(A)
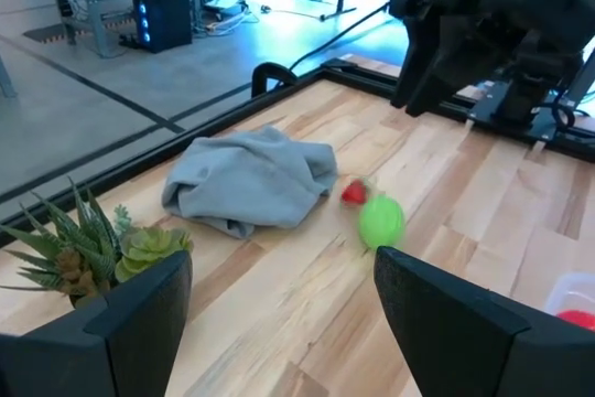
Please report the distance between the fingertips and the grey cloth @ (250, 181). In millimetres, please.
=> approx. 315 mm
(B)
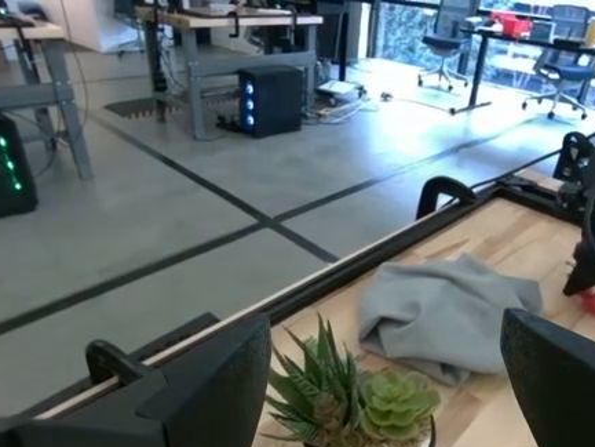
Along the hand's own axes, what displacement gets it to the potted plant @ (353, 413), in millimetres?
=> 4 mm to the left, 157 mm down, 160 mm forward
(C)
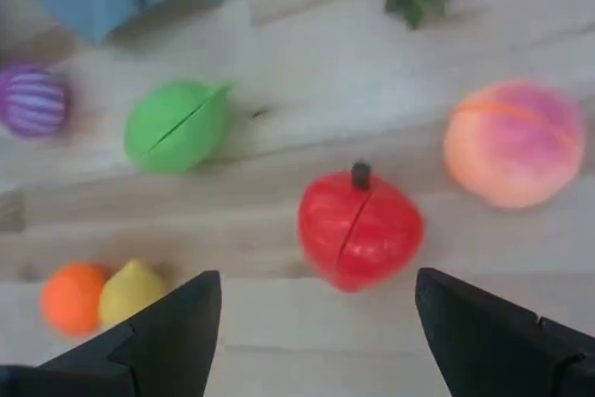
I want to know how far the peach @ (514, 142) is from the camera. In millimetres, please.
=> approx. 151 mm
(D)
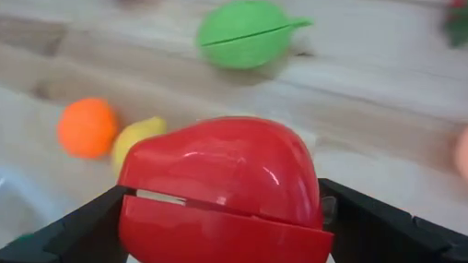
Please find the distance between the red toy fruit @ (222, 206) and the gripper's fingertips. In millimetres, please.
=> approx. 33 mm
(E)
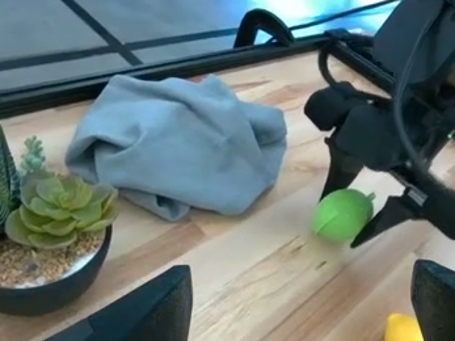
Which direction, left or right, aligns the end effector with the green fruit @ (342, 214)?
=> right
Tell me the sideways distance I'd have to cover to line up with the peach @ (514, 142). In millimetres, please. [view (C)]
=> 80 mm to the right
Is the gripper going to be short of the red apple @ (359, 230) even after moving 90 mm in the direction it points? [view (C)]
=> no
